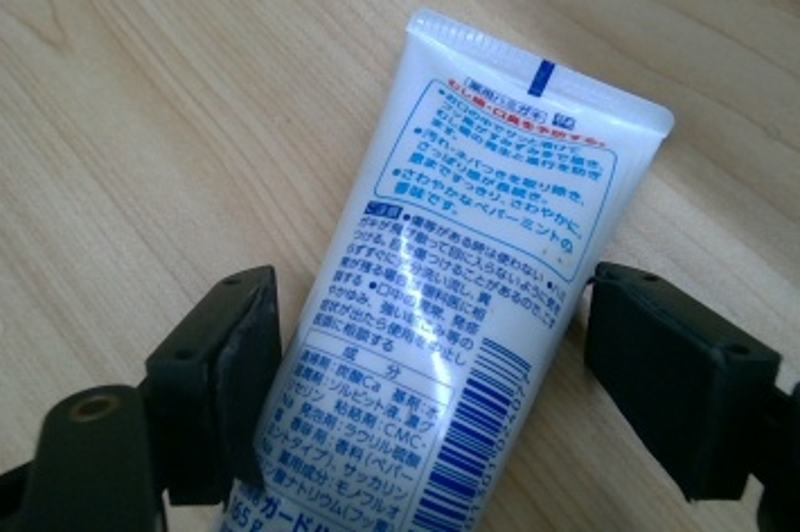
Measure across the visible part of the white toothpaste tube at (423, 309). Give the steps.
Actual size ≈ 4.6 cm
Endpoints: (322, 268), (552, 362)
Apparent size = sqrt((552 - 322)^2 + (362 - 268)^2) = 248 px
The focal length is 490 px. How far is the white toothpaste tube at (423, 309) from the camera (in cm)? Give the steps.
Distance = focal length * actual size / apparent size = 490 * 4.6 / 248 = 9.1 cm
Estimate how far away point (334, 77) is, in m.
0.119
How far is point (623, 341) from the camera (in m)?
0.080
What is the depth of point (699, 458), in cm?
6.6
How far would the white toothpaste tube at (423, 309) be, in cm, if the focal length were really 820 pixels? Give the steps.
Distance = focal length * actual size / apparent size = 820 * 4.6 / 248 = 15.2 cm
